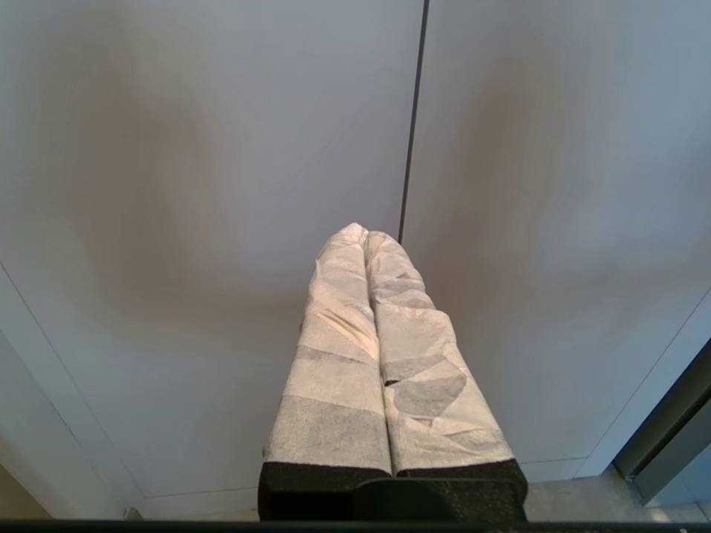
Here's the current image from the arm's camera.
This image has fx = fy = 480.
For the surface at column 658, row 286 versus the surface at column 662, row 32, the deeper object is the surface at column 658, row 286.
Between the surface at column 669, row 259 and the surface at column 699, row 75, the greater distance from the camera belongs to the surface at column 669, row 259.
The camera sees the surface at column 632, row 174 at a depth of 51.5 cm.
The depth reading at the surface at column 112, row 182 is 43.3 cm.
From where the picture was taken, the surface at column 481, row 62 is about 41.4 cm away.
